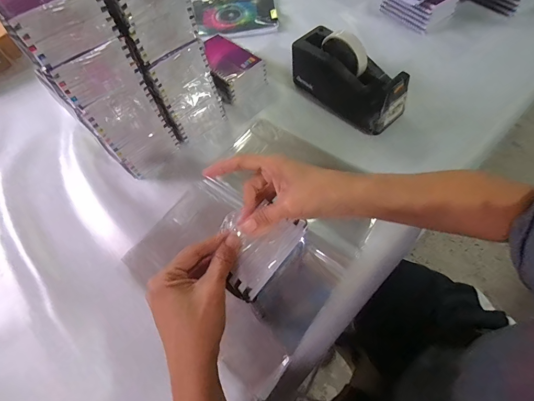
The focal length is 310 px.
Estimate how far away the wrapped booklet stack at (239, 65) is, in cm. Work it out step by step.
Edge pixels: (215, 35), (247, 96)
Real size ≈ 13.5 cm
Size in the image = √((247 - 215)² + (96 - 35)²) = 69 px
Depth = focal length × real size / size in the image = 310 × 13.5 / 69 = 60.7 cm
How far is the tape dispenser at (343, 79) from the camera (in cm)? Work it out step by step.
Edge pixels: (294, 41), (400, 115)
Real size ≈ 22.3 cm
Size in the image = √((400 - 294)² + (115 - 41)²) = 129 px
Depth = focal length × real size / size in the image = 310 × 22.3 / 129 = 53.6 cm
